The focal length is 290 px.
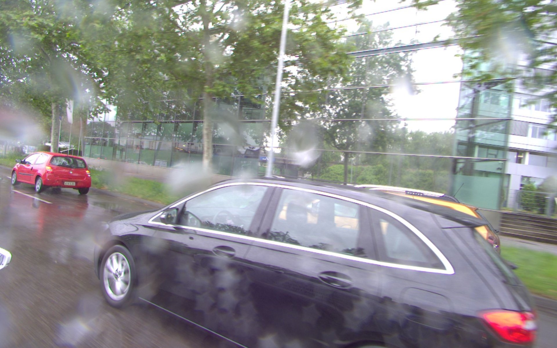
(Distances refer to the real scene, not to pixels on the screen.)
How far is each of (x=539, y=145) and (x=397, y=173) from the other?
3729 centimetres

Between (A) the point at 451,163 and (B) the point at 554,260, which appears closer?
(B) the point at 554,260

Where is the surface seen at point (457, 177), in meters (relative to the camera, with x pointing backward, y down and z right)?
(-15.17, -0.19, 9.39)

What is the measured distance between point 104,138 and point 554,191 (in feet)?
137

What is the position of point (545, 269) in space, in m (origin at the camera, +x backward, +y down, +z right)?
(-7.28, 2.15, 6.75)

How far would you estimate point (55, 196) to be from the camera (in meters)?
10.2

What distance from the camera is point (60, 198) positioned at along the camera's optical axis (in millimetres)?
10395

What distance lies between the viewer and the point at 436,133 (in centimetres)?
1577

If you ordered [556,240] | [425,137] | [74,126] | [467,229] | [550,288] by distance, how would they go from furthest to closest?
[74,126], [425,137], [556,240], [550,288], [467,229]

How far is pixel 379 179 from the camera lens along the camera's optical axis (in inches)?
678

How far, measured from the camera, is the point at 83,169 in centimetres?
1094

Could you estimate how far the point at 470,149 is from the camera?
14874 mm

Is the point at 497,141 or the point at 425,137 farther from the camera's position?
the point at 425,137

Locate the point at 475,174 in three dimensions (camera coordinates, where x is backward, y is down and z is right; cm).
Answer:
(-1479, -39, 1009)

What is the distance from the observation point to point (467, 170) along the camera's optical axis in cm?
1492

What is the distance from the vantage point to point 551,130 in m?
9.10

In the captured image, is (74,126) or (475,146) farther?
(74,126)

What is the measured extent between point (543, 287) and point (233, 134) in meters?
26.0

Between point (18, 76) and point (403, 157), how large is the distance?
28400 millimetres

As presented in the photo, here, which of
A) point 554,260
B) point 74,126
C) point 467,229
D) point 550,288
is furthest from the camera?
point 74,126

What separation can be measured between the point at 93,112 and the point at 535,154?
55.5 metres

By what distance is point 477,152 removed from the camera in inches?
580

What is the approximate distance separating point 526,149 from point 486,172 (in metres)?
34.7
